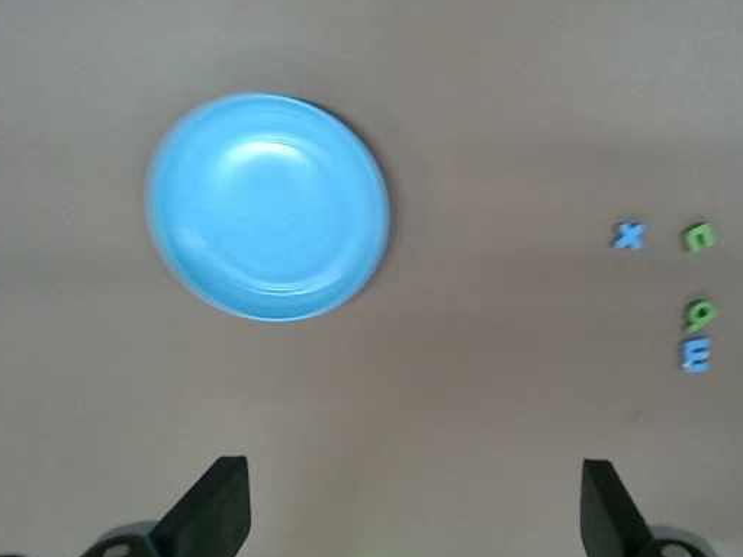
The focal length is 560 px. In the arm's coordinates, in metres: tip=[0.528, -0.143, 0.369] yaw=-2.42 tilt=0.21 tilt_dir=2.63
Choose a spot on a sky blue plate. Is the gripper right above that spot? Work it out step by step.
Sky blue plate: at (266, 197)
Going straight down, the gripper lands at: (410, 232)
Gap right in the picture ≈ -0.126 m
Gap up in the picture ≈ 0.037 m
Picture right, in the arm's axes = (cos(yaw), sin(yaw)) = (cos(-2.42), sin(-2.42)) = (-0.751, -0.661)
Picture up, in the arm's axes = (-sin(yaw), cos(yaw)) = (0.661, -0.751)
Move = gap right × picture right + gap up × picture up = -0.126 × (-0.751, -0.661) + 0.037 × (0.661, -0.751) = (0.119, 0.055) m
Target = tip + move = (0.528, -0.143) + (0.119, 0.055) = (0.647, -0.088) m
Distance to move = √(0.119² + 0.055²) = 0.131 m
Lined up (within 0.02 m)? 0.131 ≥ 0.02, so no
